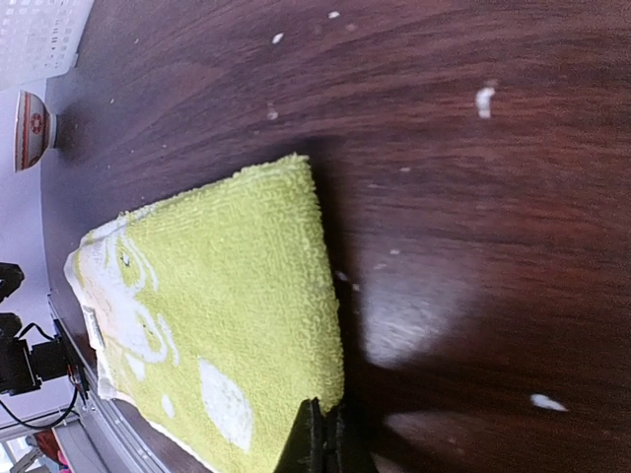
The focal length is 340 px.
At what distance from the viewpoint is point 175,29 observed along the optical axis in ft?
0.425

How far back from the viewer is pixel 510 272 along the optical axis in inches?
2.44

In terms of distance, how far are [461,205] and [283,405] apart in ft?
0.245

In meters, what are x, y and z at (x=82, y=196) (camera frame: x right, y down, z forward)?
(-0.214, -0.034, 0.247)

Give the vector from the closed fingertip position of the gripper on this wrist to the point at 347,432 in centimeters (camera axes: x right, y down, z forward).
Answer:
(0.5, -0.7, -2.1)

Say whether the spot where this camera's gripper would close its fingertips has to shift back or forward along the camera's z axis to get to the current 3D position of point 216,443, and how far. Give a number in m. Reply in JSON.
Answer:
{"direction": "forward", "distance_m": 0.032}

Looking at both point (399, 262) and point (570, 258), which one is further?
point (399, 262)

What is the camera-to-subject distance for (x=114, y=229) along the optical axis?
0.164 m

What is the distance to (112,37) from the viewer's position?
0.619 feet

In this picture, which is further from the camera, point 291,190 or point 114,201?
point 114,201

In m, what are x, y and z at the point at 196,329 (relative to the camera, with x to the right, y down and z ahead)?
(-0.045, 0.035, 0.113)

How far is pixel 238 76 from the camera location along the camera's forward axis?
10.5cm

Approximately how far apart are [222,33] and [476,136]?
3.99 inches

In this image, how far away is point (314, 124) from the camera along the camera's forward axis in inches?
3.46

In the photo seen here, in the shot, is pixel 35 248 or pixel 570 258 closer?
pixel 570 258

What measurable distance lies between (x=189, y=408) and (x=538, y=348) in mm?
142

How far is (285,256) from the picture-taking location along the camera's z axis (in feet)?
0.267

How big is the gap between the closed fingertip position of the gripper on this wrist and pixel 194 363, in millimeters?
58

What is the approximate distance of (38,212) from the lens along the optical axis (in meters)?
0.528

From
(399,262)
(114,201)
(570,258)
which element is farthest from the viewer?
(114,201)

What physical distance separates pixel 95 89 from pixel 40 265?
56.7cm

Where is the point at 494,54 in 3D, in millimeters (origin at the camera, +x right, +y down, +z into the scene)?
(37, -38, 58)

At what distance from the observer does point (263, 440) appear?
4.00 inches

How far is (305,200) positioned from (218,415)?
0.317 ft

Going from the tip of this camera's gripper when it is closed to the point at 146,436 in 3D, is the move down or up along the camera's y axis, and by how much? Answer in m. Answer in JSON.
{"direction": "down", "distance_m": 0.122}

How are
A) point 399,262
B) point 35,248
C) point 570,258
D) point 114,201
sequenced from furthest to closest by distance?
1. point 35,248
2. point 114,201
3. point 399,262
4. point 570,258
